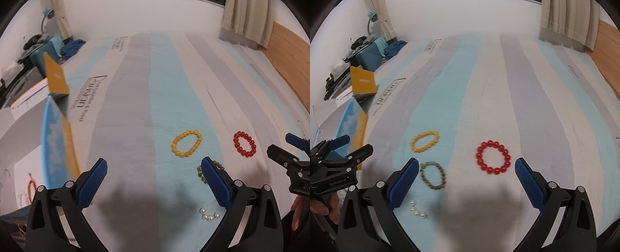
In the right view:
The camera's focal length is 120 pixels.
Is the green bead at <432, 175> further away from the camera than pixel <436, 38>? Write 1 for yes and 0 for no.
0
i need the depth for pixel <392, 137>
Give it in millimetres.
About 287 mm.
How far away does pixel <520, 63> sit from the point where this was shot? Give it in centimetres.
About 49.8 cm.
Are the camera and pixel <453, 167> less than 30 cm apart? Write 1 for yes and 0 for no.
1
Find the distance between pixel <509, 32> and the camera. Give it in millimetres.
About 753 mm.
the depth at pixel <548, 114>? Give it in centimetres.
About 29.4 cm.
